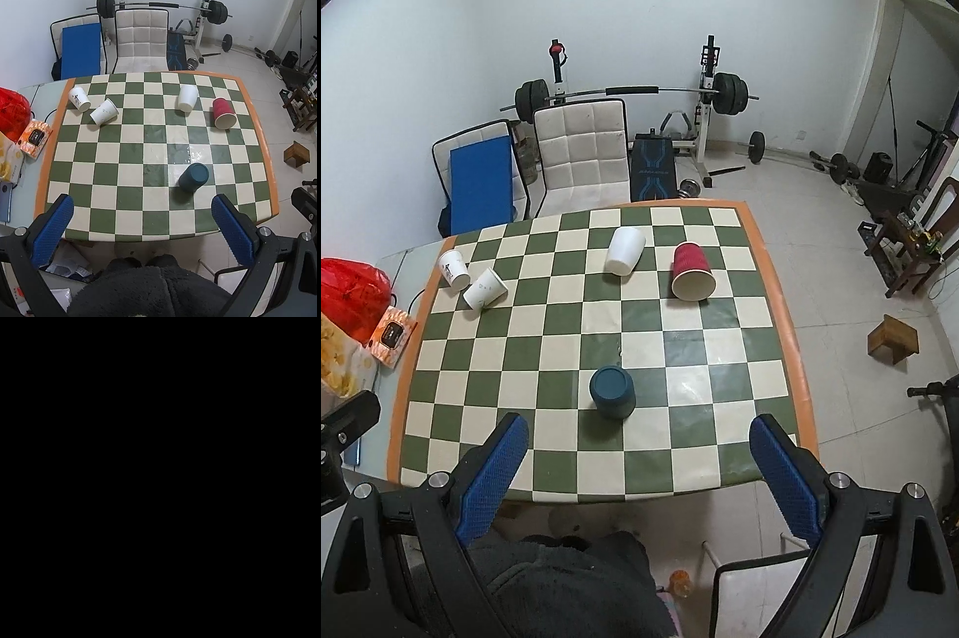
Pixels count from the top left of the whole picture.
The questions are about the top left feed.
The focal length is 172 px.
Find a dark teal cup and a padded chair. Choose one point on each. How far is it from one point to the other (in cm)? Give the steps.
Dark teal cup: at (193, 177), depth: about 43.2 cm
Padded chair: at (140, 39), depth: about 116.7 cm
Difference in the image plane: about 93.1 cm
Depth difference = 116.7 - 43.2 = 73.5 cm
Total distance = sqrt(difference in the image plane^2 + depth difference^2) = sqrt(93.1^2 + 73.5^2) = 118.6 cm
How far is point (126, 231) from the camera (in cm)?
46.3
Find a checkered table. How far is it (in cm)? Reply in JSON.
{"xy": [129, 207], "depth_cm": 49.7}
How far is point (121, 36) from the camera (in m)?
1.128
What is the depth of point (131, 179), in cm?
53.7
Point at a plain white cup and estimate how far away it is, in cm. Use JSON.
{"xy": [187, 98], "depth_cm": 60.9}
